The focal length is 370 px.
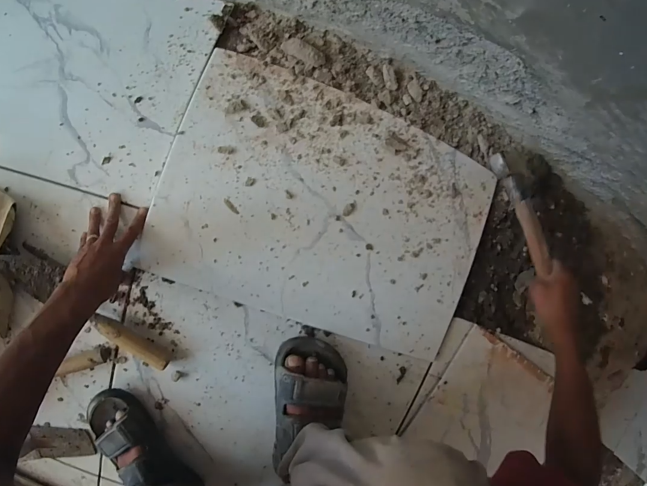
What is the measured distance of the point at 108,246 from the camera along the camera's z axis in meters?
0.41

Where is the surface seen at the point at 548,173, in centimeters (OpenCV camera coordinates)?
(45.0, -15.0, 62.8)

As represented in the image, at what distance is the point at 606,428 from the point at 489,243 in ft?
2.66

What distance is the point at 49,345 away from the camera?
28.3 centimetres

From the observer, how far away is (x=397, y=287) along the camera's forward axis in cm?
55.9

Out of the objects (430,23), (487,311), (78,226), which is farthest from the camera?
(487,311)

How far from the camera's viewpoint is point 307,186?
515 millimetres

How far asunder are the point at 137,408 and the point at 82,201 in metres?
0.34

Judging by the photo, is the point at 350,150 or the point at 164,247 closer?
the point at 164,247

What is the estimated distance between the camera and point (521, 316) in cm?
67.2

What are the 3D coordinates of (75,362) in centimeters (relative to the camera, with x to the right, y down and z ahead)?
(-37.3, 17.3, 44.1)

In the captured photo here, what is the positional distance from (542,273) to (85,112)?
723 millimetres

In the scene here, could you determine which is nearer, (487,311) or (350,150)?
(350,150)

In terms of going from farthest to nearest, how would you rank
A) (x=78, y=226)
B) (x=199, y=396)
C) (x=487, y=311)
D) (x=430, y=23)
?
(x=487, y=311)
(x=199, y=396)
(x=78, y=226)
(x=430, y=23)

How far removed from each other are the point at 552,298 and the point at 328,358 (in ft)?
1.14

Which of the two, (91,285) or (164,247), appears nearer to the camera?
(91,285)

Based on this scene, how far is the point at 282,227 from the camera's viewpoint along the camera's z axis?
51.1cm

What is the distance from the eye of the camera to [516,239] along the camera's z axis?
2.105 feet

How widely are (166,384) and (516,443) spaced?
742 millimetres

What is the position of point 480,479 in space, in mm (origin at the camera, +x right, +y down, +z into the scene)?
(112, 154, 195)

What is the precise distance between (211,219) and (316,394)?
287 mm

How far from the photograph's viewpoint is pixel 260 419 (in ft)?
1.79

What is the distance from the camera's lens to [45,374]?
0.27 metres
